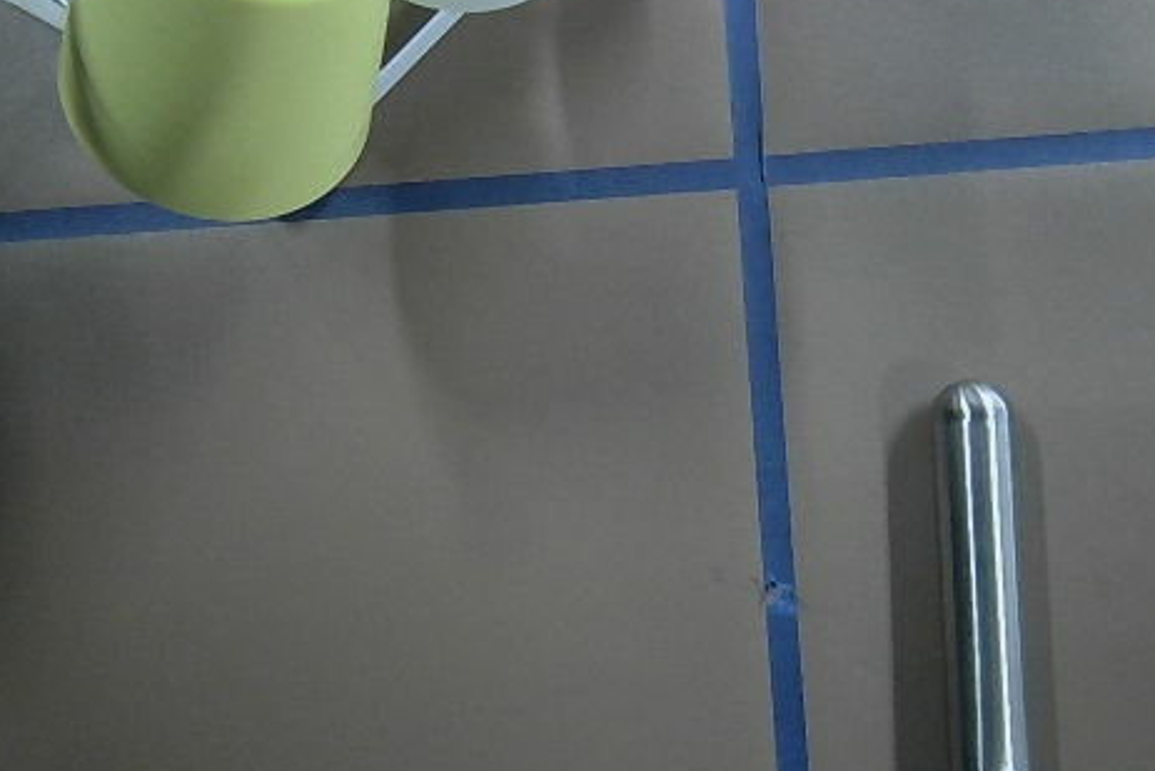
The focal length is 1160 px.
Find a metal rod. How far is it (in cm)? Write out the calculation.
Position in the image: (974, 415)
Edge pixels: (953, 663), (1020, 660)
Size in the image = sqrt((1020 - 953)**2 + (663 - 660)**2) = 67 px
True size ~ 1.9 cm
Depth = focal length * true size / size in the image = 1160 * 1.9 / 67 = 32.9 cm
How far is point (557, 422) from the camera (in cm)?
36.9
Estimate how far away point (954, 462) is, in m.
0.351
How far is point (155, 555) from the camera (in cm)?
37.2
